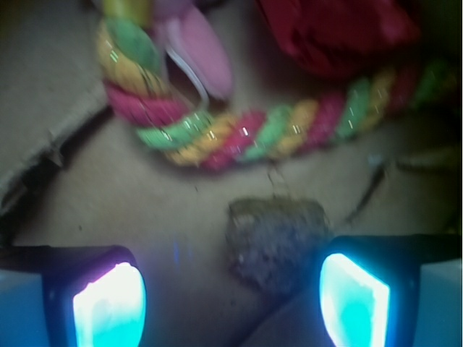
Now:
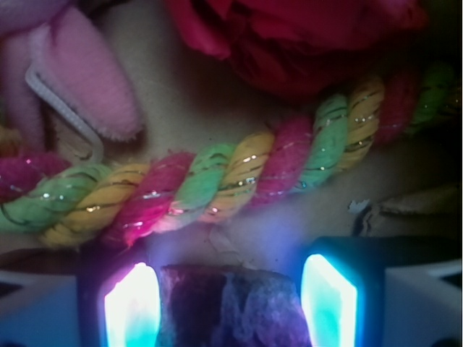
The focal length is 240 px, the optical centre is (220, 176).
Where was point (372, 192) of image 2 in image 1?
[386, 150]
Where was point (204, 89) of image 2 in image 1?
[270, 70]
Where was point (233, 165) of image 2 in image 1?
[292, 118]
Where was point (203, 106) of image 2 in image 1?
[269, 82]
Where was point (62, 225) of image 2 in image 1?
[191, 145]
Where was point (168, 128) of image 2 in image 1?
[246, 95]
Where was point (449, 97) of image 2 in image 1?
[442, 82]
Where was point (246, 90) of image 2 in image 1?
[299, 72]
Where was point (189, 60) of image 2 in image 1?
[261, 50]
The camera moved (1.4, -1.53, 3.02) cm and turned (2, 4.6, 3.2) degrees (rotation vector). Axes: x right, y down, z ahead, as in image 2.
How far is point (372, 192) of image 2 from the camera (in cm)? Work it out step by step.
Match in image 1: (386, 150)
Lens distortion: too large to triangulate
Depth ≈ 6.7 cm
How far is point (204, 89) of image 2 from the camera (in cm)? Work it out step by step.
Match in image 1: (270, 70)
Lens distortion: small
Without the rotation = (270, 70) rotated by (-2, -4.6, -3.2) degrees = (244, 79)
Parallax in x = 244 − 204 = 40 px
Pixels from centre = 244 − 220 = 24 px
Depth = (focal length × move right − pixels from centre × move ahead) ÷ parallax = (240 × 1.4 − 24 × 3.02) ÷ 40 = (336 − 72.48) ÷ 40 = 263.52 ÷ 40 = 6.6 cm
